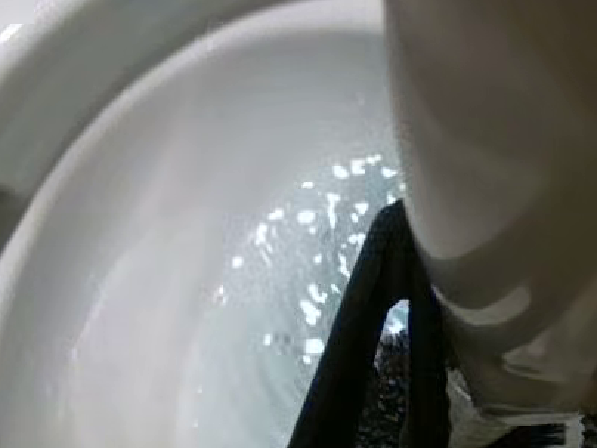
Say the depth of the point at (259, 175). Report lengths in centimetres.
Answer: 40.8 centimetres
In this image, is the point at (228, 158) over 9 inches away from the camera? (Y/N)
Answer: Y
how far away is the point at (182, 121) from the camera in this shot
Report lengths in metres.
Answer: 0.376 metres
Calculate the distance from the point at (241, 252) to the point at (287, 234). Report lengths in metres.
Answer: 0.022 metres
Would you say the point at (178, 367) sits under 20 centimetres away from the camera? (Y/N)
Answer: N
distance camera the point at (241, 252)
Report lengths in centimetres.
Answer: 42.3 centimetres
